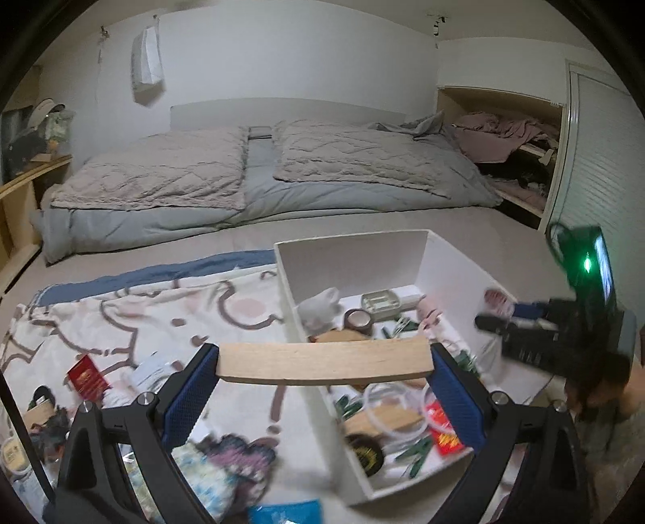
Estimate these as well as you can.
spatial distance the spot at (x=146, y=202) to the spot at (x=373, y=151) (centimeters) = 77.2
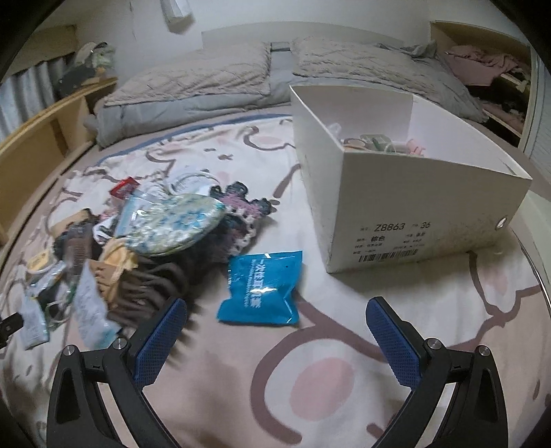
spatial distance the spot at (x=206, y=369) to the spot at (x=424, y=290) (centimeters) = 19.4
